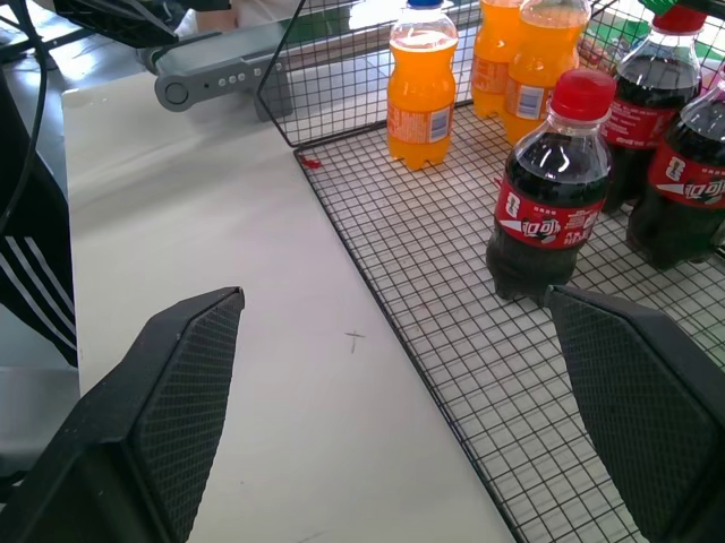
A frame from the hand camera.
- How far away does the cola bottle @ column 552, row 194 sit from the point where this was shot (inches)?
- 10.0 inches.
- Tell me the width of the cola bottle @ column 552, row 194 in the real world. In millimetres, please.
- 59 millimetres.
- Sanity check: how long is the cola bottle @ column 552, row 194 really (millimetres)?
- 148 millimetres.
